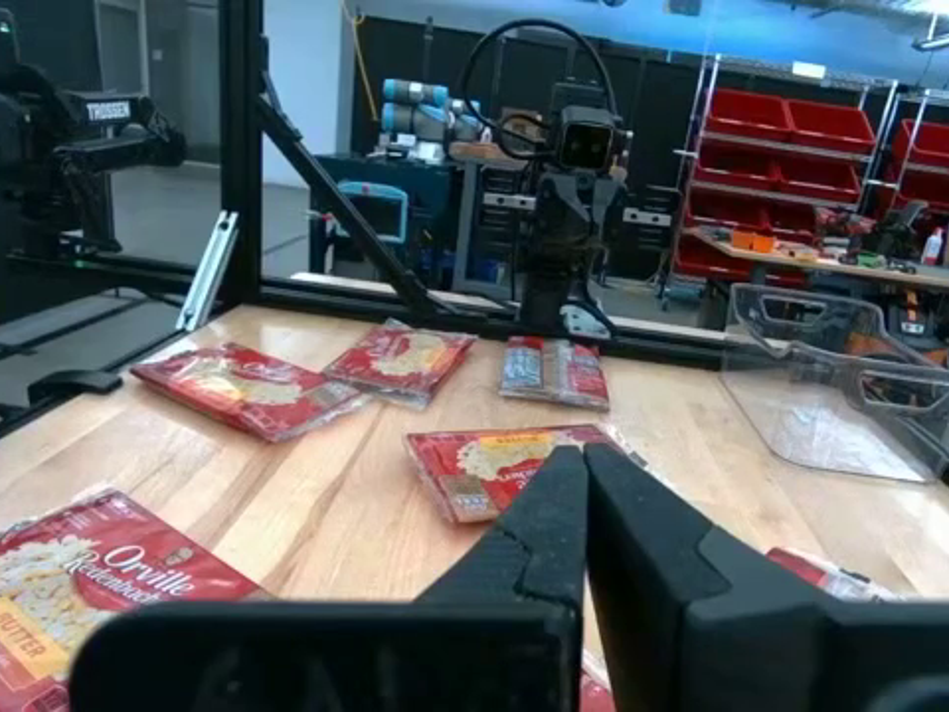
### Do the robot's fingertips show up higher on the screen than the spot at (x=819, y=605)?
yes

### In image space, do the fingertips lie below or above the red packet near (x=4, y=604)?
above

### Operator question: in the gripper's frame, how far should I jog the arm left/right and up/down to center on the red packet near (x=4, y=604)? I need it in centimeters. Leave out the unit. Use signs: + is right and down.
[-23.4, 14.2]

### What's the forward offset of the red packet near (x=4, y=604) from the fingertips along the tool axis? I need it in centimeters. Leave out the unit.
12.5

